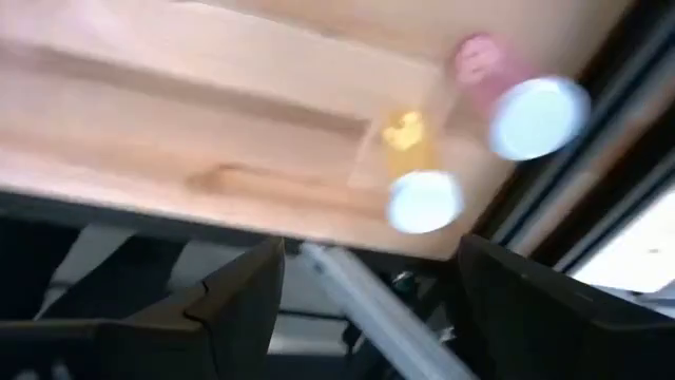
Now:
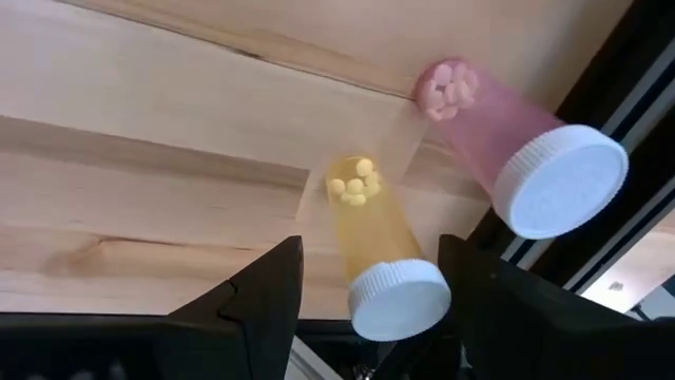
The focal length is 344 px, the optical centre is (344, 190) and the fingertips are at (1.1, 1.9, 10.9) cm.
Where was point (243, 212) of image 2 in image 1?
[317, 151]
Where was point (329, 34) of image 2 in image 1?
[387, 19]
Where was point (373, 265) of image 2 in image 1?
[406, 174]
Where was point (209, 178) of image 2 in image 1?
[295, 124]
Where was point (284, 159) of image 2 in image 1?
[351, 111]
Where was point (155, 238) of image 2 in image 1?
[256, 165]
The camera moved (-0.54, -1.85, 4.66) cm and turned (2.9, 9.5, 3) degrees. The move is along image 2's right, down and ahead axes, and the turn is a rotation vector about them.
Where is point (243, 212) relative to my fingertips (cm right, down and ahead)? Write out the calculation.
In image 1: (317, 151)
Lens distortion: small
Corrected for the turn = (317, 151) rotated by (-2.9, -9.5, -3) degrees = (257, 171)
Shift in y = 171 - 212 = -41 px
Pixels from centre = 171 - 190 = -19 px
Depth = (focal length * move down - pixels from centre * move ahead) / shift = (344 * (-1.85) - (-19) * 4.66) / (-41) = (-636.4 - (-88.54)) / (-41) = -547.86 / (-41) = 13.4 cm
Right of the camera = (x - centre x) * depth / focal length = (243 - 344) * 13.4 / 344 = -3.9 cm
Down from the camera = (y - centre y) * depth / focal length = (212 - 190) * 13.4 / 344 = 0.9 cm
Offset = (right, down, depth) - fingertips = (-3.9, 0.9, 13.4) - (1.1, 1.9, 10.9) = (-5.0, -1.0, 2.5) cm
Is that point where the fingertips would close? no
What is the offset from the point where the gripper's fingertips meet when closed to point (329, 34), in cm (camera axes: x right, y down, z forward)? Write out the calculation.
In image 1: (387, 19)
Lens distortion: small
Corrected for the turn = (387, 19) rotated by (-2.9, -9.5, -3) degrees = (321, 40)
Shift in x = 321 - 329 = -8 px, too small to triangulate
Depth by eye ~ 10.1 cm
Right of the camera = (x - centre x) * depth / focal length = (329 - 344) * 10.1 / 344 = -0.4 cm
Down from the camera = (y - centre y) * depth / focal length = (34 - 190) * 10.1 / 344 = -4.6 cm
Offset = (right, down, depth) - fingertips = (-0.4, -4.6, 10.1) - (1.1, 1.9, 10.9) = (-1.5, -6.5, -0.8) cm
Is that point where the fingertips would close? no
